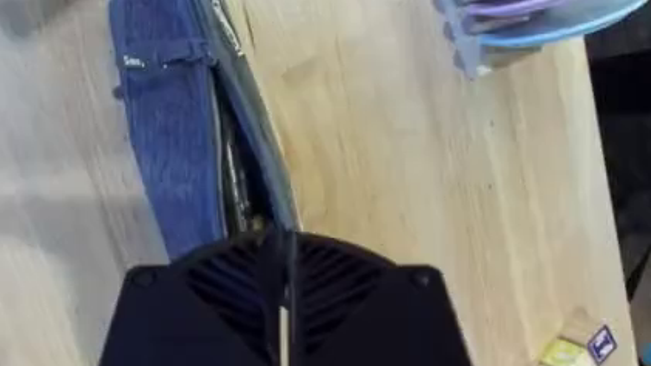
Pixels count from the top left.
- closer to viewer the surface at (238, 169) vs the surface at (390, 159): the surface at (238, 169)
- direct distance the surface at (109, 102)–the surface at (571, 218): 42.4 centimetres
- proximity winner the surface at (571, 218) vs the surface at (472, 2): the surface at (472, 2)
